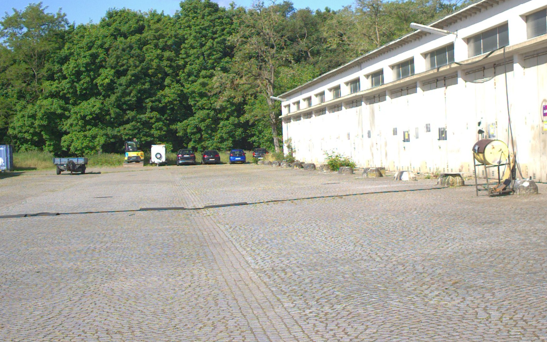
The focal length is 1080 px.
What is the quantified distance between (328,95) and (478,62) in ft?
120

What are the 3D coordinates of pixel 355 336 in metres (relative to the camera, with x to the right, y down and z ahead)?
(0.65, 1.31, 8.57)

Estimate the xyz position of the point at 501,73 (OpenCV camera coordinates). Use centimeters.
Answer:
(724, -308, 3412)

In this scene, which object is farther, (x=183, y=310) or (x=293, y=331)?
(x=183, y=310)

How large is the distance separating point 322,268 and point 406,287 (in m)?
2.39

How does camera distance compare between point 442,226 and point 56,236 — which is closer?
point 442,226

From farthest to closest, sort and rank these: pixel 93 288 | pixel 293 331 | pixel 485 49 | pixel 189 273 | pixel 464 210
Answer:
pixel 485 49 > pixel 464 210 > pixel 189 273 > pixel 93 288 > pixel 293 331

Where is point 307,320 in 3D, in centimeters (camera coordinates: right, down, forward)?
(30, 130, 945)

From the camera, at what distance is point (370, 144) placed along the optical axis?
2239 inches

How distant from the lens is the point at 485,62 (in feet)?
115

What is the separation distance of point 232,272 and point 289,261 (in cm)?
108

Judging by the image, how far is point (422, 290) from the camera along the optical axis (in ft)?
35.5

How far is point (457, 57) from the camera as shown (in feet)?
129

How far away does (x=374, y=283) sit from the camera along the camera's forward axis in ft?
38.5

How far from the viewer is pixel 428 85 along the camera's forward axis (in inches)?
1700

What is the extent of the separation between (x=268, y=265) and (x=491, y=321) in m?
5.69

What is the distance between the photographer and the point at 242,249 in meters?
16.6

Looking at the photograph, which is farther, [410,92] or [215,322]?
[410,92]

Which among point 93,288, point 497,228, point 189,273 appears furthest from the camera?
point 497,228

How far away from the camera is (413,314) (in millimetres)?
9285

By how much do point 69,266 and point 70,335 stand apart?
546cm

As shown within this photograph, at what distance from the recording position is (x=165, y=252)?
16.4 metres

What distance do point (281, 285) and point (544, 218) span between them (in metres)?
8.12
